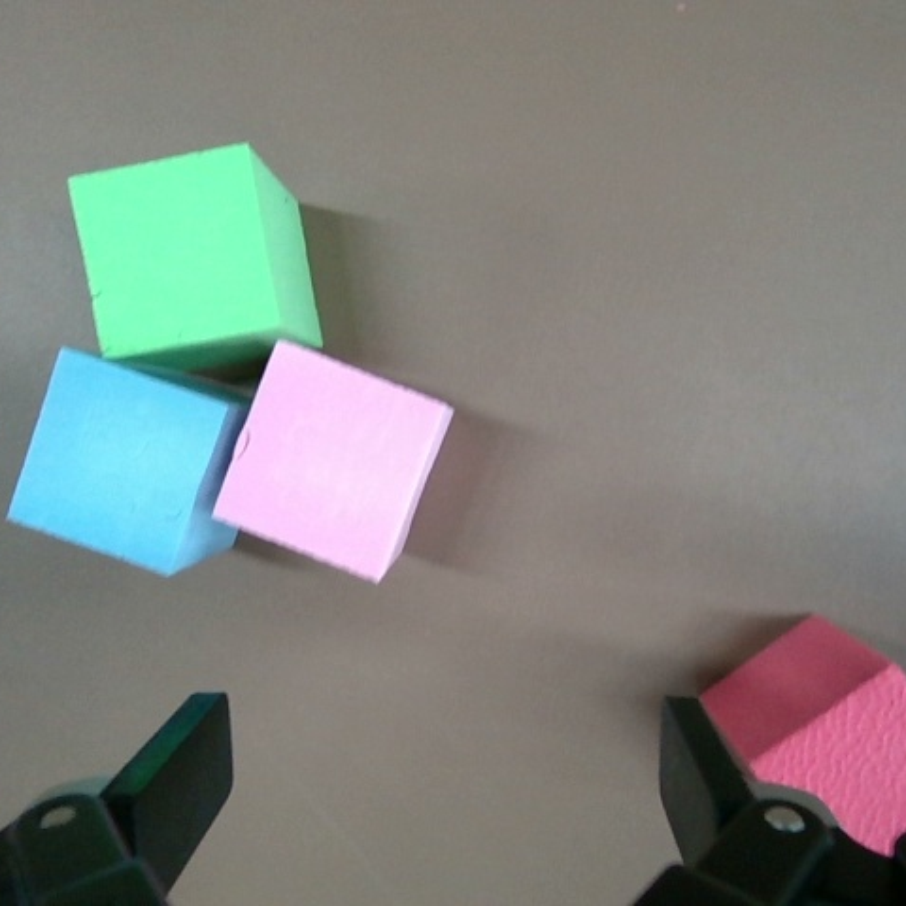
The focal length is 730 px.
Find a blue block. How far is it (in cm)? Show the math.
Position in the image: (131, 452)
Edges: (36, 430), (217, 489)
Span in the image = √((217 − 36)² + (489 − 430)²) = 190 px
Real span ≈ 6.1 cm
Depth = focal length × real span / span in the image = 730 × 6.1 / 190 = 23.4 cm
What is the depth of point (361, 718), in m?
0.306
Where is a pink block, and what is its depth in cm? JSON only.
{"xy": [822, 716], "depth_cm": 24.0}
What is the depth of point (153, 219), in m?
0.234
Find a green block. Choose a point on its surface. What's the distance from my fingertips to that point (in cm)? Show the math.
Where the fingertips would meet: pixel (445, 737), depth ≈ 16.4 cm
Green block: pixel (193, 236), depth ≈ 23.4 cm
Forward = object depth − fingertip depth = 23.4 − 16.4 = 7.0 cm
Right of the fingertips ≈ -8.5 cm
Down from the fingertips ≈ -13.4 cm
Total distance = √(forward² + right² + down²) = √(7.0² + (-8.5)² + (-13.4)²) = 17.3 cm
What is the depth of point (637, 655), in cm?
30.3
